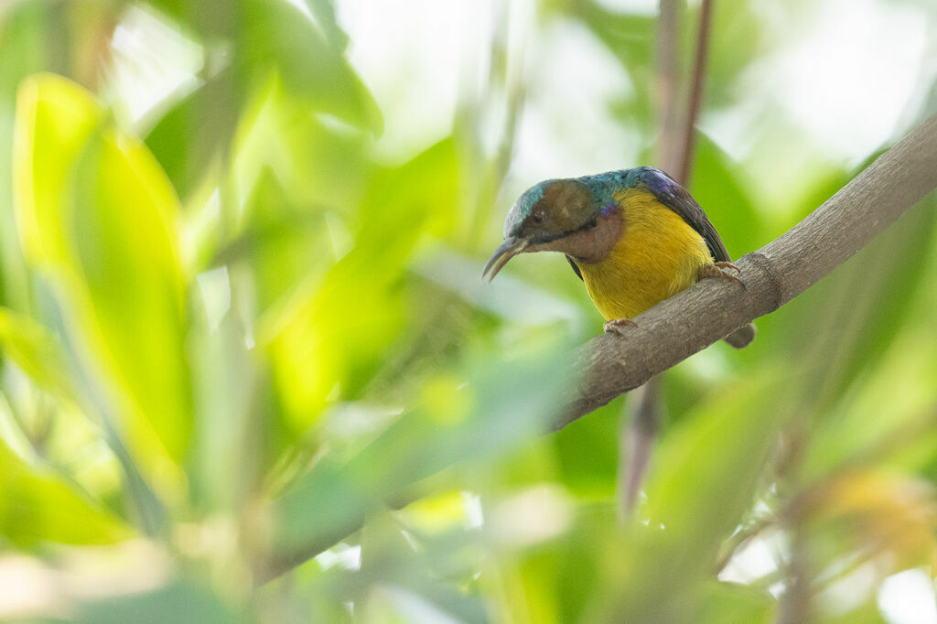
The depth of the sunbird at (621, 240) is forty centimetres.
